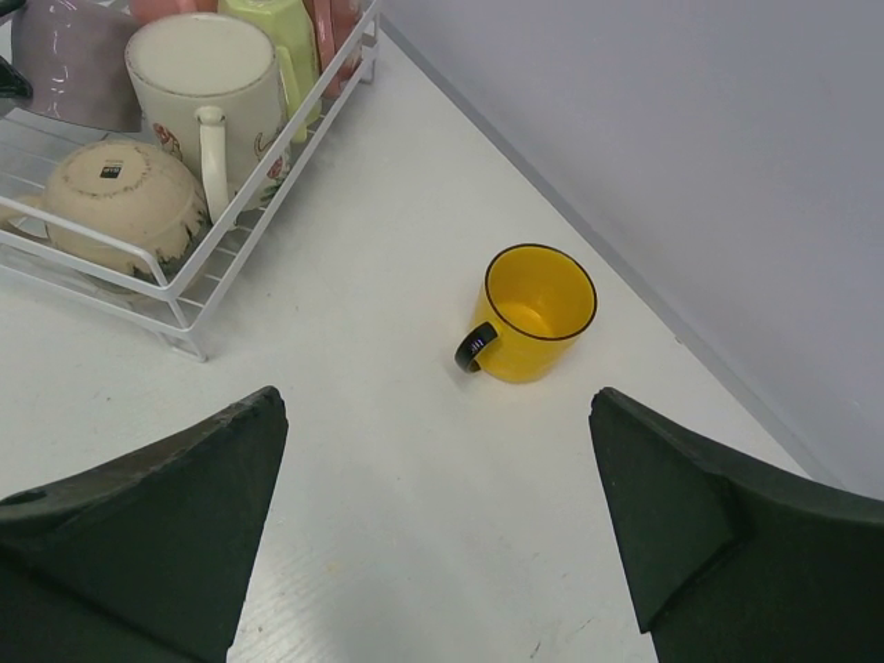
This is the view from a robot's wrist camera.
**Question:** For someone standing across from the camera and looking straight back at it, is the black handle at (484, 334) to the right or left of the beige mug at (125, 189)?
**Answer:** Left.

**Question:** Scanning the photo from right to left, which object comes up first: the beige mug or the yellow cup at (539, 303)?
**Answer:** The yellow cup.

**Question:** From the wrist camera's view, which side of the yellow cup faces toward the gripper: right or left?
**Answer:** Left.

